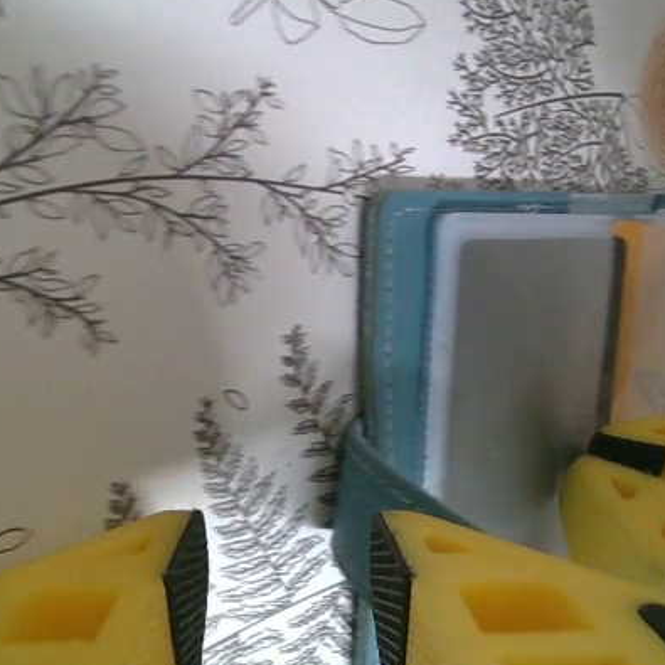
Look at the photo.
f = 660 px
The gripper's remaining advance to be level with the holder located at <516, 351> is 2.0 inches.
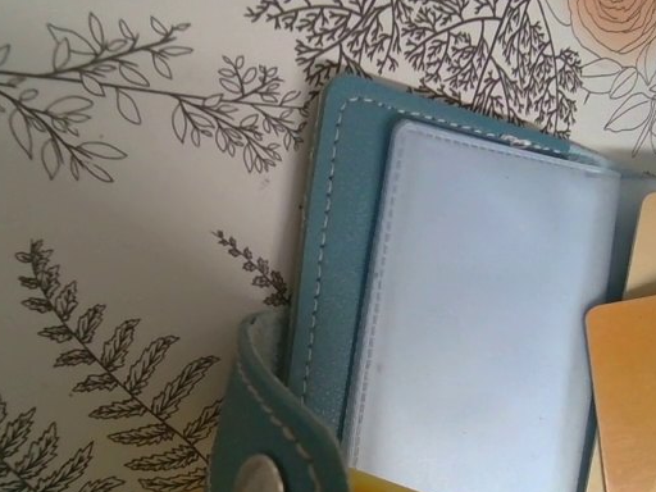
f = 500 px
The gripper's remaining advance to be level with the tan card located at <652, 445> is 0.6 inches.
